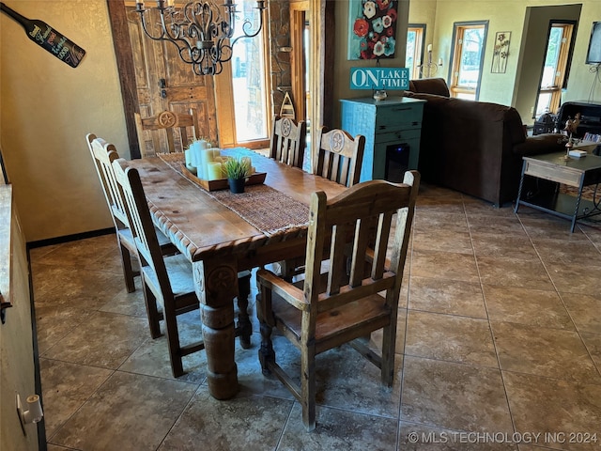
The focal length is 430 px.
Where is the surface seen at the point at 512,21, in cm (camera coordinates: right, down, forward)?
(374, -360, 766)

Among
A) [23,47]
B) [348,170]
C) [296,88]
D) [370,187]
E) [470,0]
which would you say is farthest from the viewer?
[470,0]

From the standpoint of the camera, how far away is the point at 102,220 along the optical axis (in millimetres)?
3621

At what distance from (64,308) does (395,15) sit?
3.81 meters

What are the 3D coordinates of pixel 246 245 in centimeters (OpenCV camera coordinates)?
(-20, 8, 164)

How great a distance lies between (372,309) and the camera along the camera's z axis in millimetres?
1795

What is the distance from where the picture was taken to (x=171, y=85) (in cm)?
526

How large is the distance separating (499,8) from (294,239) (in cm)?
801

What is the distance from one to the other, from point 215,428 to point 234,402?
0.15 m

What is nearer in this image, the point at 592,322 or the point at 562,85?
the point at 592,322

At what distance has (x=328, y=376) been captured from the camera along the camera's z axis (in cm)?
204

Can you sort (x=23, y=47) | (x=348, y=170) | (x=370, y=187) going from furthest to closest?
(x=23, y=47) > (x=348, y=170) > (x=370, y=187)

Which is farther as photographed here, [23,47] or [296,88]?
[296,88]

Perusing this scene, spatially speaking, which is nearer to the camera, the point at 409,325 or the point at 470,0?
the point at 409,325

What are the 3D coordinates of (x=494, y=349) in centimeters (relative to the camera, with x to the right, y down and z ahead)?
(99, 63, 221)

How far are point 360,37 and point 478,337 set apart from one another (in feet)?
9.79

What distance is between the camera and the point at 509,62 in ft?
25.9

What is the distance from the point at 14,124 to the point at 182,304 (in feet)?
7.24

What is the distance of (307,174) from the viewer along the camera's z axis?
2533 millimetres

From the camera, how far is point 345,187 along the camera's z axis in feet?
7.61

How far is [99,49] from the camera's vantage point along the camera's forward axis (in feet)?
10.4

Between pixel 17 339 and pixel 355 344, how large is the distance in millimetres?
1413

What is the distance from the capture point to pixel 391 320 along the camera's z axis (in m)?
1.79
